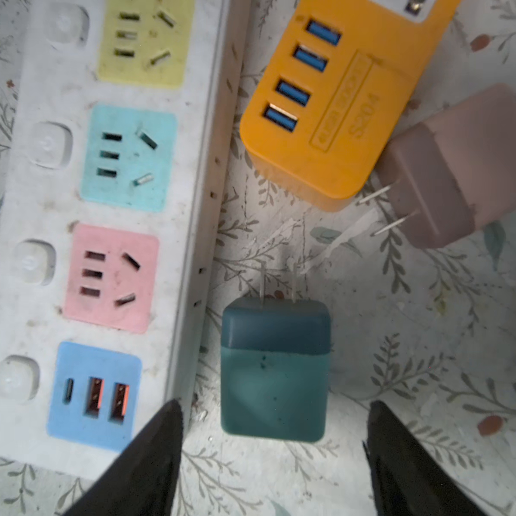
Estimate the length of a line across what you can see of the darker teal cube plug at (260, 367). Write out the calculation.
True size: about 4.0 cm
Opposite edges: (220, 365), (329, 372)
Size in the image = sqrt((329 - 220)^2 + (372 - 365)^2) = 109 px
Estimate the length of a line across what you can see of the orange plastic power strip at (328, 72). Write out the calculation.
True size: about 4.9 cm
Opposite edges: (277, 46), (403, 111)
Size in the image = sqrt((403 - 277)^2 + (111 - 46)^2) = 142 px
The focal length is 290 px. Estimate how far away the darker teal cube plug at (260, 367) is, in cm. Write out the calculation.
Distance = focal length * true size / size in the image = 290 * 4.0 / 109 = 10.6 cm
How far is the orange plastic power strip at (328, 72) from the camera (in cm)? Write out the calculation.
Distance = focal length * true size / size in the image = 290 * 4.9 / 142 = 10.0 cm
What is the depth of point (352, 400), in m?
0.130
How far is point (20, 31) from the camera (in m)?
0.145
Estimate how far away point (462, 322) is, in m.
0.125
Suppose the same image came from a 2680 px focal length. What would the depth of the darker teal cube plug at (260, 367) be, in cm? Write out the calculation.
Distance = focal length * true size / size in the image = 2680 * 4.0 / 109 = 98.3 cm
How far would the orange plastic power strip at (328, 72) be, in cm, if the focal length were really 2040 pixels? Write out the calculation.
Distance = focal length * true size / size in the image = 2040 * 4.9 / 142 = 70.4 cm
